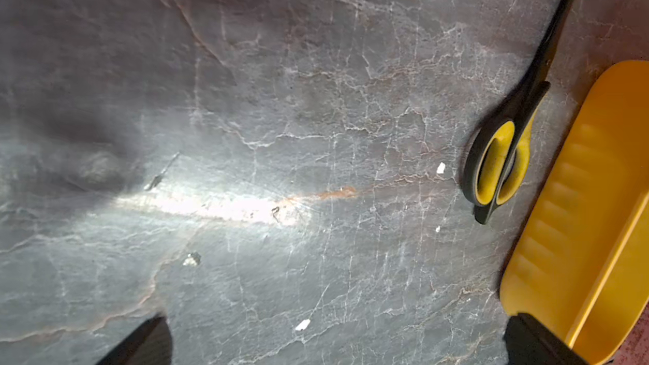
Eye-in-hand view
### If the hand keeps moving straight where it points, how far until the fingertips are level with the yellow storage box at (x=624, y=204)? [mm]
Approximately 123 mm

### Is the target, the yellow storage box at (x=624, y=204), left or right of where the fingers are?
Right

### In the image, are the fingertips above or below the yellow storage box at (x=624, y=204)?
Below

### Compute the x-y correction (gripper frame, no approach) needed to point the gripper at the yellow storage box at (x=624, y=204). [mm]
Right: 190 mm; down: 54 mm

